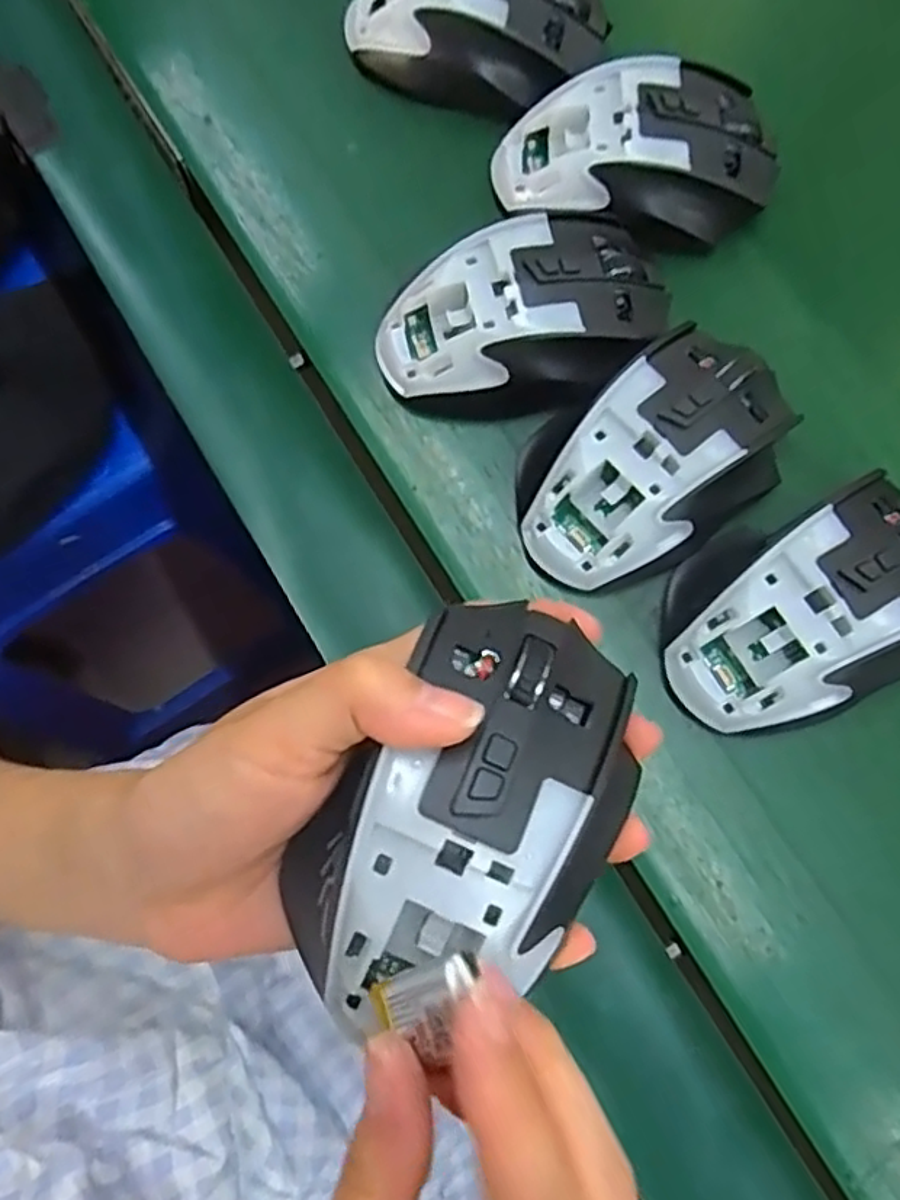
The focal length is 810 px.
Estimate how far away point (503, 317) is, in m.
0.303
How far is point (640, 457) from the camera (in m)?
0.286
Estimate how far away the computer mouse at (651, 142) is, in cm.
33.8
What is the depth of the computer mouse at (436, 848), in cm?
20.0
